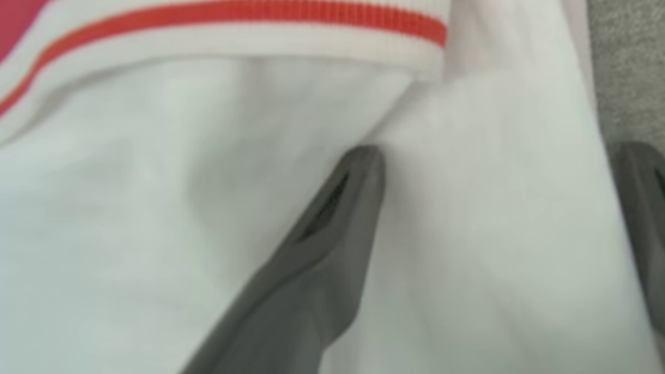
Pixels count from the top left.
Estimate the camera's range to point <441, 70>. Its depth is about 8.7 centimetres.
Distance of point <518, 372> from the lens? Around 9.8 centimetres.
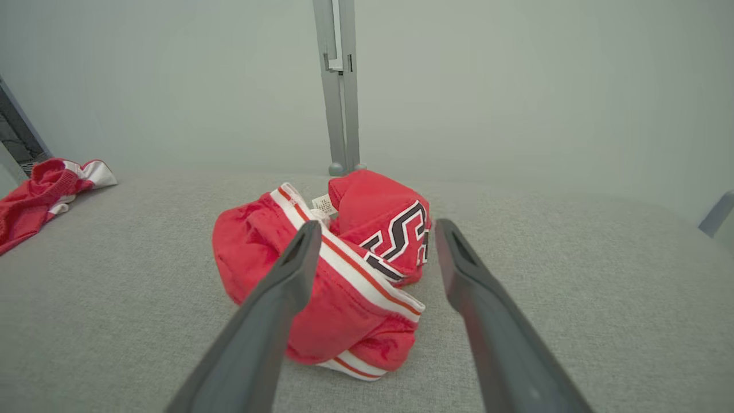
Estimate the camera's range to the garment seen at <246, 258>. Its depth is about 17.3 centimetres.
Distance of point <75, 194> from the lens? Around 42.0 centimetres.
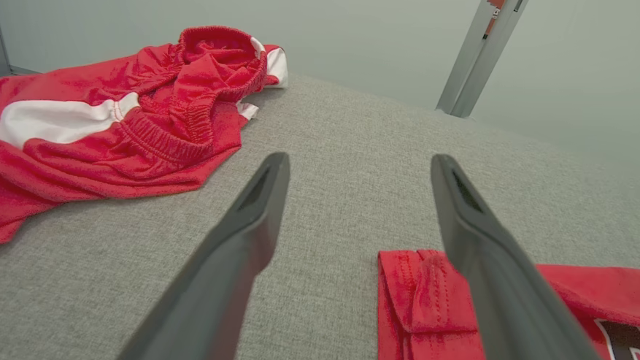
Estimate the camera's range to point <347, 65>. Its depth is about 70.1 centimetres.
Distance of the metal frame post seen at <501, 4> from the lens? Around 58.3 centimetres.
